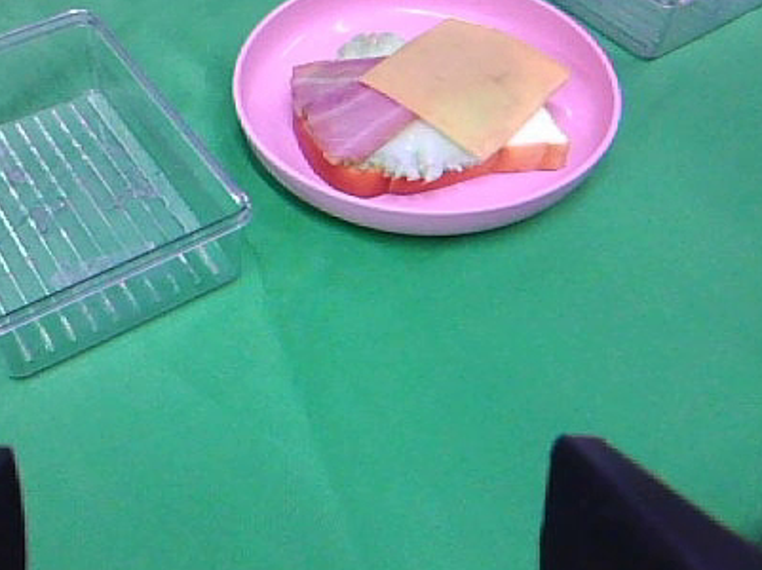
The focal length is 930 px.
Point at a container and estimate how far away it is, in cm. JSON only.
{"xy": [78, 211], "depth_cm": 49.8}
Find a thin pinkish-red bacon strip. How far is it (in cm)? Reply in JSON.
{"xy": [348, 116], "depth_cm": 50.1}
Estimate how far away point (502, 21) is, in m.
0.570
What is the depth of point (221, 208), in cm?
45.4
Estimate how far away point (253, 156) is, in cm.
52.4
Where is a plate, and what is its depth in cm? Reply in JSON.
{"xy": [403, 2], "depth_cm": 58.6}
